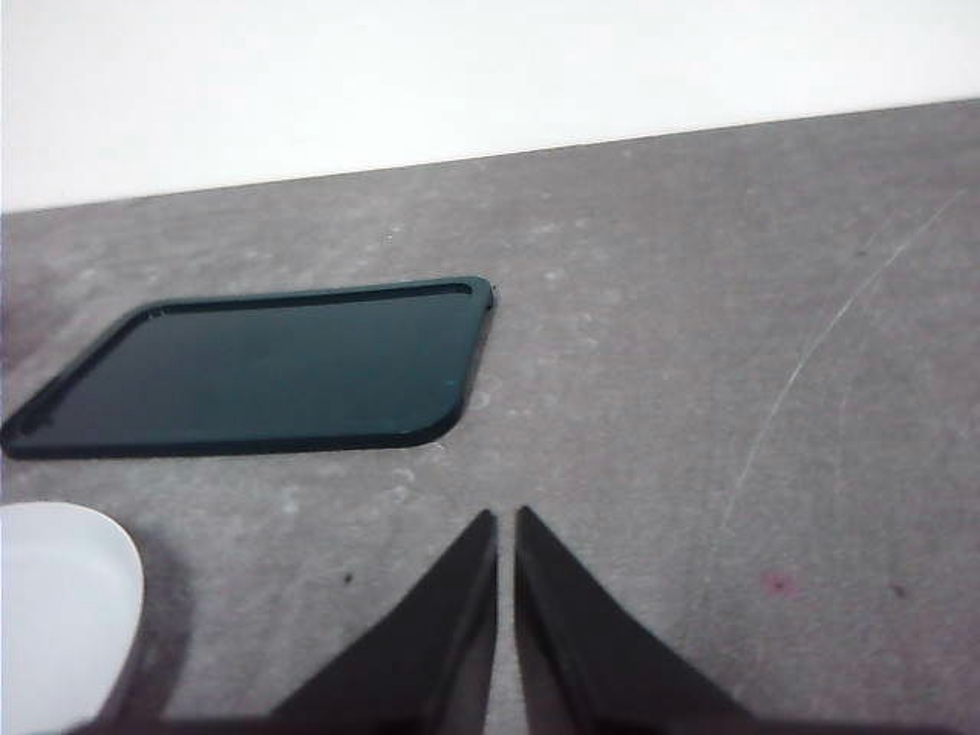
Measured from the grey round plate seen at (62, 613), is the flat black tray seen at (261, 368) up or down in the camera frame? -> up
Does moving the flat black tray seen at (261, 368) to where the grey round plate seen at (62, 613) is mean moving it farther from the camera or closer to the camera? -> closer
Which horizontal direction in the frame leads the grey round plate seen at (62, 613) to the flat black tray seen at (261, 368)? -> right
